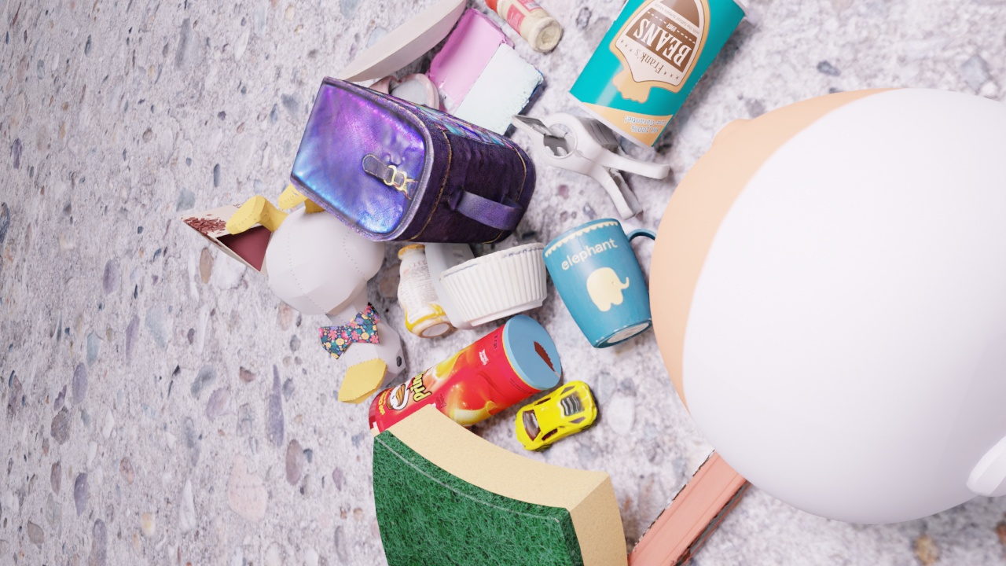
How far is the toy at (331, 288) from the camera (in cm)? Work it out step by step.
Edge pixels: (256, 195), (382, 385)
Physical size across the view ~ 27.2 cm
Size in pixels = sqrt((382 - 256)**2 + (385 - 195)**2) = 228 px
Focal length ~ 720 px
Distance from the camera = focal length * physical size / size in pixels = 720 * 27.2 / 228 = 85.9 cm
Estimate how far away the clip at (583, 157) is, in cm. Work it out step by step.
Edge pixels: (513, 117), (641, 210)
Physical size across the view ~ 15.1 cm
Size in pixels = sqrt((641 - 513)**2 + (210 - 117)**2) = 158 px
Distance from the camera = focal length * physical size / size in pixels = 720 * 15.1 / 158 = 68.8 cm
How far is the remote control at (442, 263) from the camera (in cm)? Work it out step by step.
Edge pixels: (457, 243), (455, 327)
Physical size across the view ~ 9.5 cm
Size in pixels = sqrt((457 - 455)**2 + (327 - 243)**2) = 84 px
Distance from the camera = focal length * physical size / size in pixels = 720 * 9.5 / 84 = 81.4 cm
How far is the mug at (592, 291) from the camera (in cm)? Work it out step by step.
Edge pixels: (598, 219), (598, 348)
Physical size across the view ~ 12.2 cm
Size in pixels = 348 - 219 = 129 px
Distance from the camera = focal length * physical size / size in pixels = 720 * 12.2 / 129 = 68.1 cm
